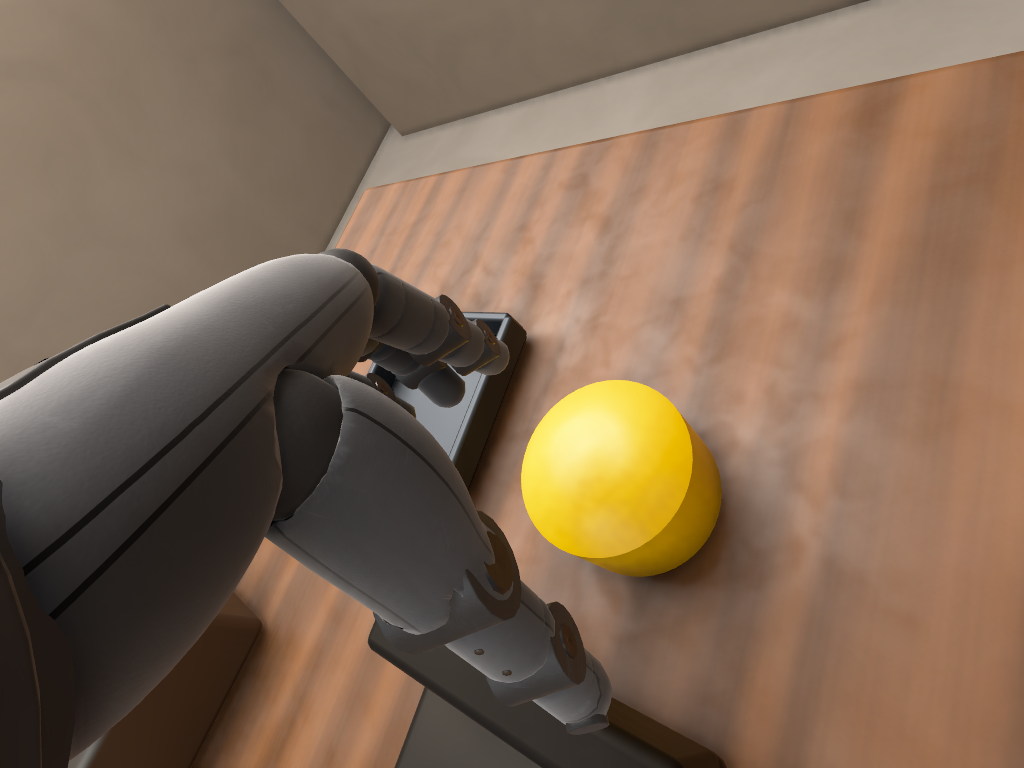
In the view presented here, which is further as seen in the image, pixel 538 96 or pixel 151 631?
pixel 538 96

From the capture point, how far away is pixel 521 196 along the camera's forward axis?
479mm

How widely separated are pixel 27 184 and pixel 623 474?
2.174 meters

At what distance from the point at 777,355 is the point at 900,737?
17.2 cm

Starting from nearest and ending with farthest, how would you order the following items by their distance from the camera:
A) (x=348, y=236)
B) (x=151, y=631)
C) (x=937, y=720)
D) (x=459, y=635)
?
(x=151, y=631), (x=459, y=635), (x=937, y=720), (x=348, y=236)

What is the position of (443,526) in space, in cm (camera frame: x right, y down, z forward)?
(-1.2, 2.5, 9.5)

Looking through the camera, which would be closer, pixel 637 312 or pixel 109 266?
pixel 637 312

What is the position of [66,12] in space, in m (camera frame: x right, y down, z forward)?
(-1.378, -1.149, 1.680)

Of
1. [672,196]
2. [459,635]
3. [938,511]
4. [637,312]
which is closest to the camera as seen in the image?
[459,635]

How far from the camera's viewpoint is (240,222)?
213.9cm

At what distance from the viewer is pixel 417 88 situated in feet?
7.183

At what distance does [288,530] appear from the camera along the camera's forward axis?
8.4 centimetres

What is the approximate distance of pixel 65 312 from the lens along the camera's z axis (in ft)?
5.745

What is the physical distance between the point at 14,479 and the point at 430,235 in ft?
1.661

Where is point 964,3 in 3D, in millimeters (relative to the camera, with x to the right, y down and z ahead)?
(1008, -848, 1210)

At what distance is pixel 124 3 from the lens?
1788 millimetres

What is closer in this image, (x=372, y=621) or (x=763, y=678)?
(x=763, y=678)

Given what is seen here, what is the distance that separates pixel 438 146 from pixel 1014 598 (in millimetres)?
2382

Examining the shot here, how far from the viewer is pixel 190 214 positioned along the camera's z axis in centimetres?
200.0

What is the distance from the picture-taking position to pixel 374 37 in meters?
2.024

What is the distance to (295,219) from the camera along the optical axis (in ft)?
7.579

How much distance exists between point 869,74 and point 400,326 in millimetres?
1579

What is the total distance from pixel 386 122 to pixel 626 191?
256.0 cm
